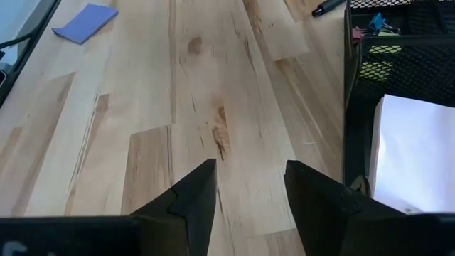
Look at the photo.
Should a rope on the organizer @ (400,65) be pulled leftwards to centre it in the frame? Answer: Yes.
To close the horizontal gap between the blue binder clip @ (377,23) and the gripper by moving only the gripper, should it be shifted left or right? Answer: Right.
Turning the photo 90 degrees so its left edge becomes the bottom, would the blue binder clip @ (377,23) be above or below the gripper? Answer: Above.
